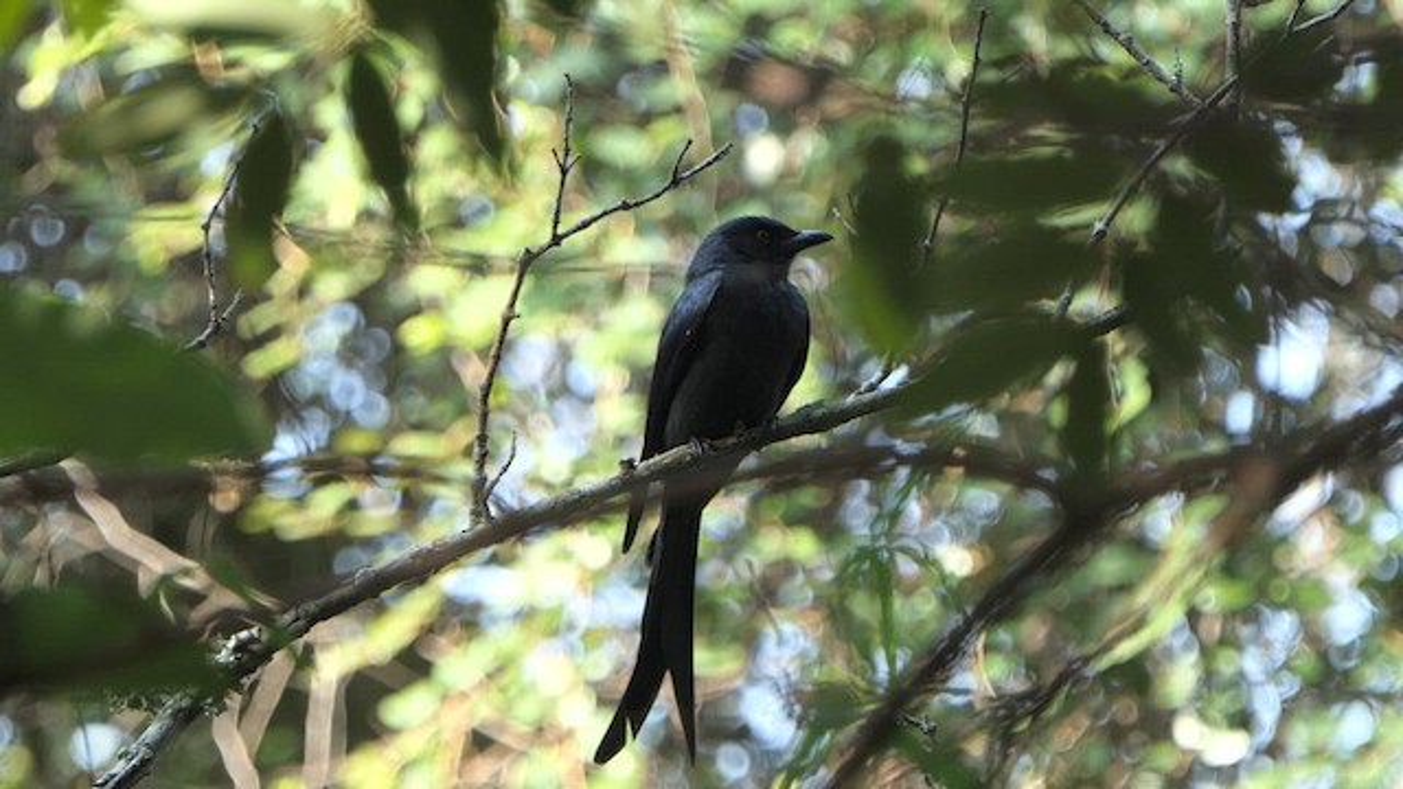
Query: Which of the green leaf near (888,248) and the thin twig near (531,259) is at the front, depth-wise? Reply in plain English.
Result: The green leaf is closer.
